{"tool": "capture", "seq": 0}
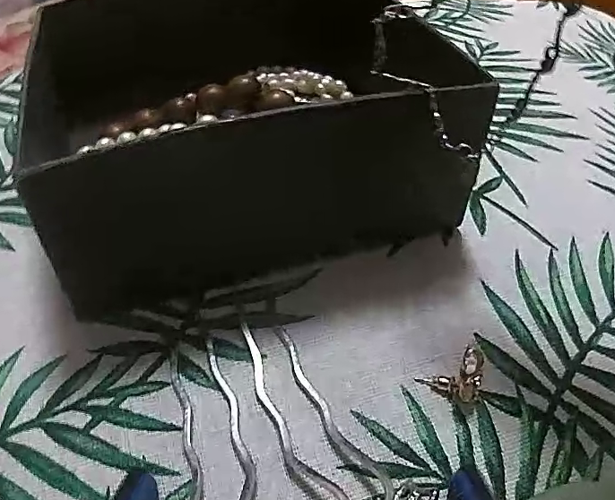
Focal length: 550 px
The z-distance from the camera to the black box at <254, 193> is 14.1cm.
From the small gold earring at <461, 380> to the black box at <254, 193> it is 7.4cm.
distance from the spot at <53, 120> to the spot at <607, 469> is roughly 20.7cm
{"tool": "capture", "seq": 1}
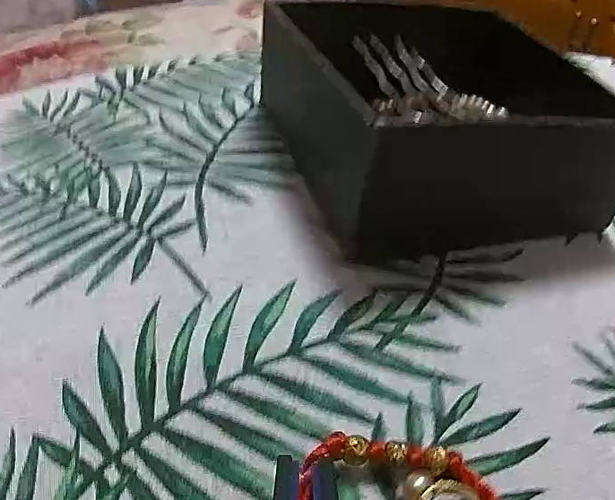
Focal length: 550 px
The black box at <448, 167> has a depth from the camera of 16.9cm.
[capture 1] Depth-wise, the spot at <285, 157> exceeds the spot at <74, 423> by 10.3cm.
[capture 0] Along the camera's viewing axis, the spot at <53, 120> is 17.8cm out.
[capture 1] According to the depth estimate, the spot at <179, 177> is 22.4cm from the camera.
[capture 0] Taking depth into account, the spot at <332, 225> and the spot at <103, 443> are 8.8cm apart.
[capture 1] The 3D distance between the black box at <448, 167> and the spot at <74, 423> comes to 13.5cm.
